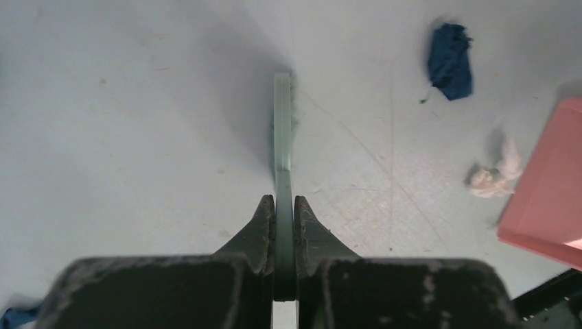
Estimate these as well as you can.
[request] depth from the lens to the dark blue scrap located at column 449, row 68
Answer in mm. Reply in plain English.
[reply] The dark blue scrap located at column 449, row 68 appears at a camera distance of 248 millimetres.
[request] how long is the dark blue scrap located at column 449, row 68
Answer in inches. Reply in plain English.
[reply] Taking its longest dimension, the dark blue scrap located at column 449, row 68 measures about 2.5 inches.
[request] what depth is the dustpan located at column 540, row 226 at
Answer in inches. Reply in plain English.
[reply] From the lens, the dustpan located at column 540, row 226 is about 11.8 inches away.
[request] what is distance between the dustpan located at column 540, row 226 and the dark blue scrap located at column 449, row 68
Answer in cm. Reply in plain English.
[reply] The vector from the dustpan located at column 540, row 226 to the dark blue scrap located at column 449, row 68 has a length of 19.6 centimetres.
